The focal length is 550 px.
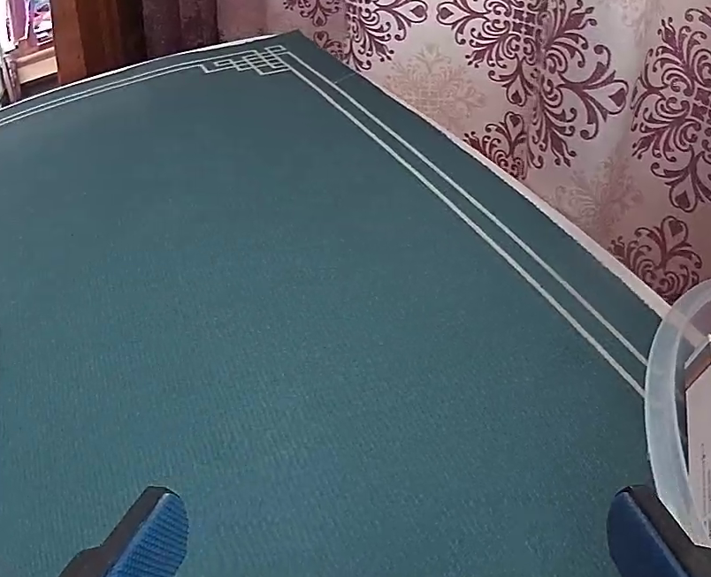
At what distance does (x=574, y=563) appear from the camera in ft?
0.485

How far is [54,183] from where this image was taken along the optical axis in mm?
312

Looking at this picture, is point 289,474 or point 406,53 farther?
point 406,53

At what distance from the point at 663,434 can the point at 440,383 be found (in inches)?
3.40

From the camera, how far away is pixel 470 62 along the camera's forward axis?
0.426 metres

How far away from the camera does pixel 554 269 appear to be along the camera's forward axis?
10.07 inches

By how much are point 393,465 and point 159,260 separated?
0.153m

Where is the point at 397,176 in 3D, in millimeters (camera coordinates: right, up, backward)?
(24, 66, -313)

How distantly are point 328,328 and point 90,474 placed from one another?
11.1 cm

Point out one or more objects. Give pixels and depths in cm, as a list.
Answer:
- bowl (662, 352): 17.1 cm
- green mat (264, 290): 24.0 cm

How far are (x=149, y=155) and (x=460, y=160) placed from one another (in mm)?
200

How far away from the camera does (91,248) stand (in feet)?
0.861

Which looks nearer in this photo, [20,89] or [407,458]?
[407,458]

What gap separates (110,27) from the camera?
2.427ft

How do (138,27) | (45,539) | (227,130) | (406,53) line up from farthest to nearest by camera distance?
(138,27), (406,53), (227,130), (45,539)

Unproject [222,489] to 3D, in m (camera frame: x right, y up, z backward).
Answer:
(-0.045, -0.066, -0.168)

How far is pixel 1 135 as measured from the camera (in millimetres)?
373

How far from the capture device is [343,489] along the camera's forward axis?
0.170 meters
